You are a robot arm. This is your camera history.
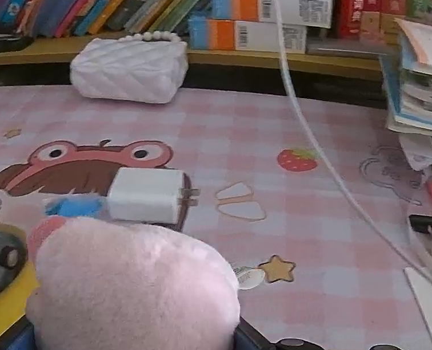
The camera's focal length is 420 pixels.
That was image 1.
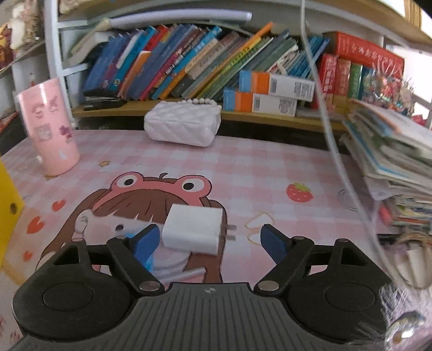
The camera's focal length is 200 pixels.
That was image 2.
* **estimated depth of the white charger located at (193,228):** 18cm
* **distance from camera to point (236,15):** 30cm
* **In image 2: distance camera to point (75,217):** 21cm
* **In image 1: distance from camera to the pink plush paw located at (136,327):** 11cm
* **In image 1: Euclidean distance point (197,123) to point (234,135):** 4cm
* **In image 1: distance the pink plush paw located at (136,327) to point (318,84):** 47cm
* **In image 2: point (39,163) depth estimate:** 32cm
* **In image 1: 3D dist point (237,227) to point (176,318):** 21cm
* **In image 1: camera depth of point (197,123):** 45cm
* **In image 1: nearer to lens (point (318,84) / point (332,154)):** point (332,154)
